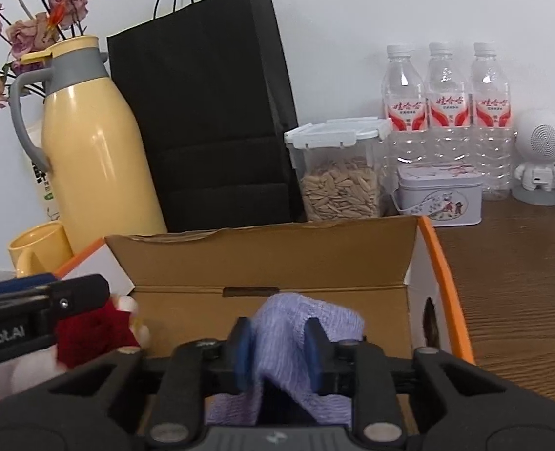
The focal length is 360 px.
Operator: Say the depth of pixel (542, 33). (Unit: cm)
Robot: Around 38.0 centimeters.
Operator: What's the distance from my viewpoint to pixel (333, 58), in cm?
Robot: Around 49.5 centimeters.
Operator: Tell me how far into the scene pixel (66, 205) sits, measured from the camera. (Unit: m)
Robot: Around 0.400 meters.
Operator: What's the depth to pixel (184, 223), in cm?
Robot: Around 54.3 centimeters.
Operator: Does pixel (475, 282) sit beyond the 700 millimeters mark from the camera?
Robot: No.
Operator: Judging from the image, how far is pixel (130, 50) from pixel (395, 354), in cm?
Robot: Around 52.0 centimeters.
